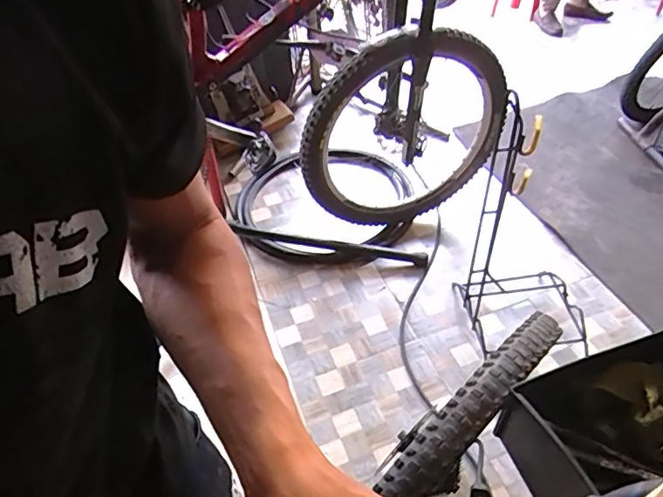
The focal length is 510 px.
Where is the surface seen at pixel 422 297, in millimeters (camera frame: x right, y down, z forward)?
(295, 159, 1646)

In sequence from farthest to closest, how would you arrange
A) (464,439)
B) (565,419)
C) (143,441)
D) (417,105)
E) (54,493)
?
1. (417,105)
2. (565,419)
3. (464,439)
4. (143,441)
5. (54,493)

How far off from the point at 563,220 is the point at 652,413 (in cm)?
122.8

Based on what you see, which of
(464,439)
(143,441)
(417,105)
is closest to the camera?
(143,441)

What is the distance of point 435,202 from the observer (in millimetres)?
1873

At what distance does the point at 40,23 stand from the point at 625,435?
0.773m

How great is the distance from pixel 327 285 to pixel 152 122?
146.2 cm

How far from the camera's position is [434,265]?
5.713 feet

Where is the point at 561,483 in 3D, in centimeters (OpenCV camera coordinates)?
(27.5, 28.1, 60.3)

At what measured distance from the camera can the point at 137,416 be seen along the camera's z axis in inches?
15.53

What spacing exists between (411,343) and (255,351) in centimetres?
124.5

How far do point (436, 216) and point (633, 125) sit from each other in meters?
0.998

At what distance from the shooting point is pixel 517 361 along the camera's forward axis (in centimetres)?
71.7

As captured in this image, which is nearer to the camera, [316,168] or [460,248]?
[316,168]

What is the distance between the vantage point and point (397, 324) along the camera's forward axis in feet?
5.267

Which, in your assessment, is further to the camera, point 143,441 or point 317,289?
point 317,289

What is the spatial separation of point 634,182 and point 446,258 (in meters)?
0.877

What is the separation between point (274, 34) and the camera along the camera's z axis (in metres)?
1.182

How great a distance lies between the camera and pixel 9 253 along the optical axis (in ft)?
0.705

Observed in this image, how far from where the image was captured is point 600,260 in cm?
165.5

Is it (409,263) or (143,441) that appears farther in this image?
(409,263)

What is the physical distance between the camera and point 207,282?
1.277ft

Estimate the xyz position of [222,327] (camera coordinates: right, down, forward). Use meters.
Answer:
(-0.076, 0.056, 0.365)
